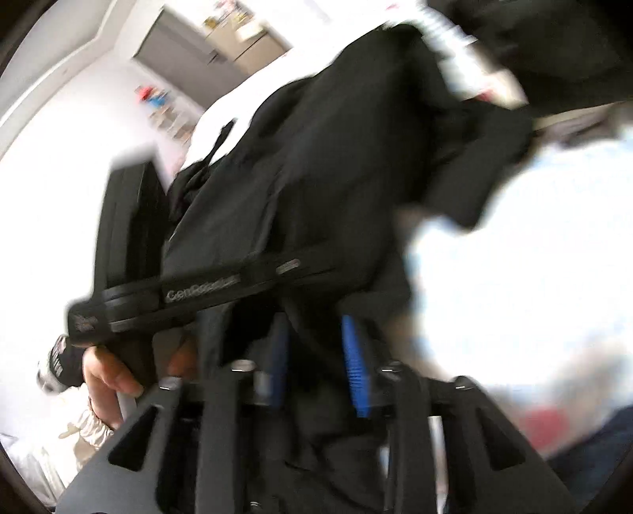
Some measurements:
Input: For this image, determine the depth of the point at (x=397, y=172). Measure in metres.
Output: About 0.150 metres.
Input: Which has the lower depth value, the point at (x=336, y=188) or the point at (x=121, y=318)?
Output: The point at (x=121, y=318).
Input: Can you tell how far the point at (x=203, y=211) is from the camera, in metres?
Output: About 0.321 metres.
Input: If you stretched a string from the point at (x=203, y=211) straight to the point at (x=121, y=318), how long would it be, in metres?
Output: About 0.288 metres.
